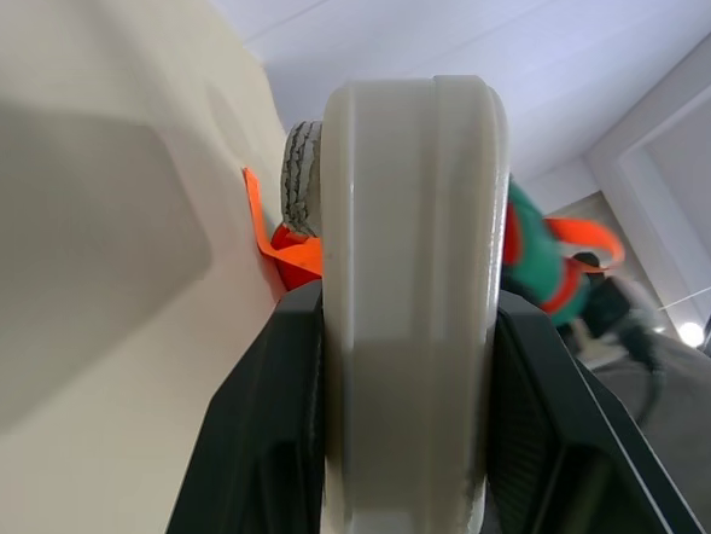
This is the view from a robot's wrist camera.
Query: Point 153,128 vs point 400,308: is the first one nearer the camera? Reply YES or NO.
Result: NO
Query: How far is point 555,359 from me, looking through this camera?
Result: 65 mm
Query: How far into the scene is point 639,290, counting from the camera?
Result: 319 mm
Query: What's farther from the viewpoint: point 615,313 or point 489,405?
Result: point 615,313
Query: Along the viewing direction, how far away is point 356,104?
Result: 70 mm
